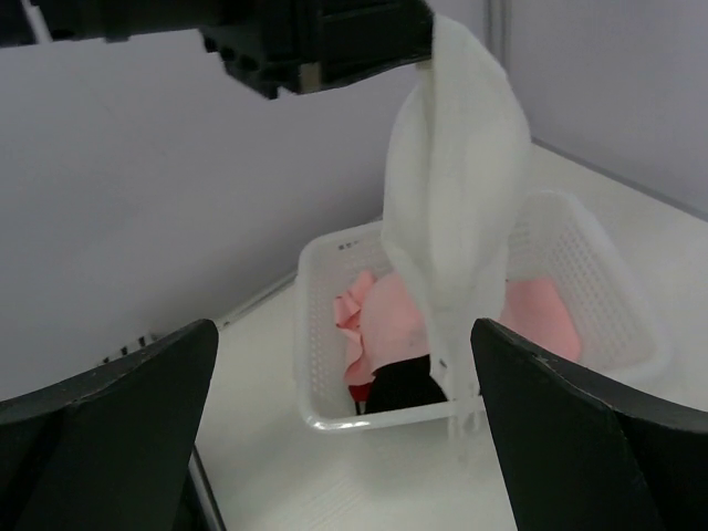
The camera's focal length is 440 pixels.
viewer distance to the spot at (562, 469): 8.8 centimetres
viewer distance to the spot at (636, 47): 55.2 centimetres
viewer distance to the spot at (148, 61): 48.4 centimetres
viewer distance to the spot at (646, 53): 54.6 centimetres
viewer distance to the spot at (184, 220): 61.3 centimetres
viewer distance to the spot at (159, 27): 12.9 centimetres
